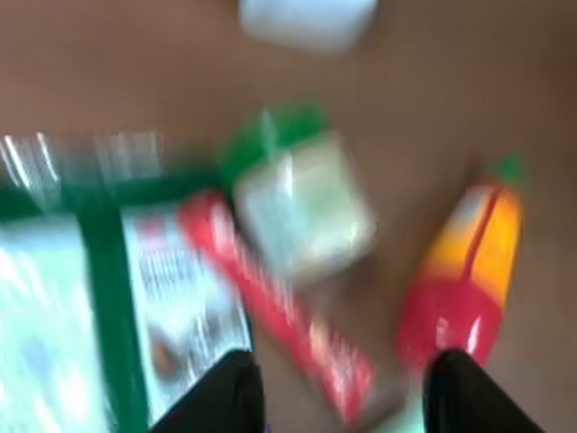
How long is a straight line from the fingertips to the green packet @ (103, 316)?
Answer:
roughly 22.4 cm
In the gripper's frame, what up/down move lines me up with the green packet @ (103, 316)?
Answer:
It's 11.4 cm down.
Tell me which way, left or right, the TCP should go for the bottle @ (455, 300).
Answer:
Going by the photo, right.
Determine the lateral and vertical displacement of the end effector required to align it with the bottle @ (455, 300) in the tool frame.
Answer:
Shift 6.1 cm right and 14.6 cm down.
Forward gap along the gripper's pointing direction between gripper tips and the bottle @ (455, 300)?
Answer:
Approximately 20.5 cm.
